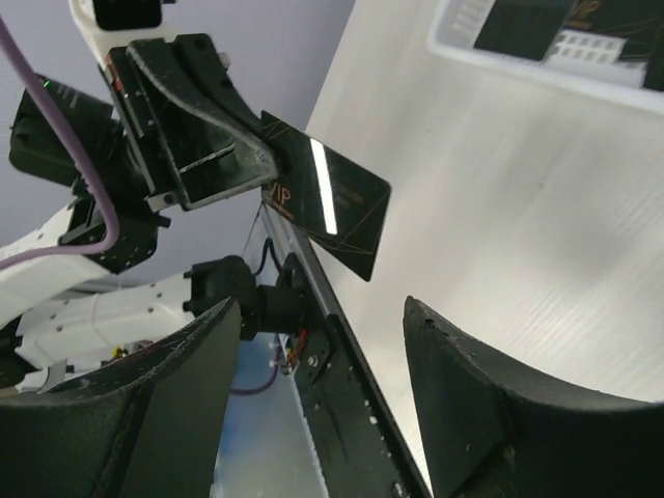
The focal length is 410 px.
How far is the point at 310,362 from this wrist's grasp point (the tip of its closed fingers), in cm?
36.5

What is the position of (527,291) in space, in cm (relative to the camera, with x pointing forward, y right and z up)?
(27.1, 13.1, -2.6)

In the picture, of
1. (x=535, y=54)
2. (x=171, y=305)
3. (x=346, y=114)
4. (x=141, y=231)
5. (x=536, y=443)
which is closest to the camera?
(x=536, y=443)

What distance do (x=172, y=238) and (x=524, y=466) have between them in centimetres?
80.1

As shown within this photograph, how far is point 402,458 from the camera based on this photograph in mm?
354

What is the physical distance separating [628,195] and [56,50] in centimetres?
68.4

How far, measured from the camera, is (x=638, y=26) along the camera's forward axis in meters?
0.229

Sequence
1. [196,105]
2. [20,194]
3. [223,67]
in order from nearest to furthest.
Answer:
[196,105], [223,67], [20,194]

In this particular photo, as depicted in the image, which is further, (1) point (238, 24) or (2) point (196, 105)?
(1) point (238, 24)

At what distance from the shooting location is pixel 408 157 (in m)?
0.412

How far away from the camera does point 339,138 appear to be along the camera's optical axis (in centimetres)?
55.4

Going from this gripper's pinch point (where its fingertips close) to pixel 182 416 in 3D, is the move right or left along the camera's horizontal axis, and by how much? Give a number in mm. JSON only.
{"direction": "left", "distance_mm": 29}

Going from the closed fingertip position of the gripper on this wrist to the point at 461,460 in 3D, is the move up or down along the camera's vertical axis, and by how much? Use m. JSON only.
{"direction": "down", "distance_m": 0.025}

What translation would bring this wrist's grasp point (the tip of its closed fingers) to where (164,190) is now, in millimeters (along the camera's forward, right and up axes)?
(105, -101, 59)

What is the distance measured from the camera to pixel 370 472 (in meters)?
0.381

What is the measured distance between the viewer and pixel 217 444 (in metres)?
0.118

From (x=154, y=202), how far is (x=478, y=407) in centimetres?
22.7

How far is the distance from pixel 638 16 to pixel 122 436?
31.2 cm

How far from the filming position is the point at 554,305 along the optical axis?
253mm

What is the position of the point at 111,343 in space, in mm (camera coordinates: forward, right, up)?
(460, -251, -104)

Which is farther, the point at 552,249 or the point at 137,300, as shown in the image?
the point at 137,300

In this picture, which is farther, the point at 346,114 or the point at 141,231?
the point at 346,114

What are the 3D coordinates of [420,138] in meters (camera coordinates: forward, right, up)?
(0.399, 0.087, 0.112)

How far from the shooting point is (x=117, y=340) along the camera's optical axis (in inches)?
18.12

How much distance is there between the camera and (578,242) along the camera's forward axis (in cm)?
24.7

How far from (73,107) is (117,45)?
67 millimetres

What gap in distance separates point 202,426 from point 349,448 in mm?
352
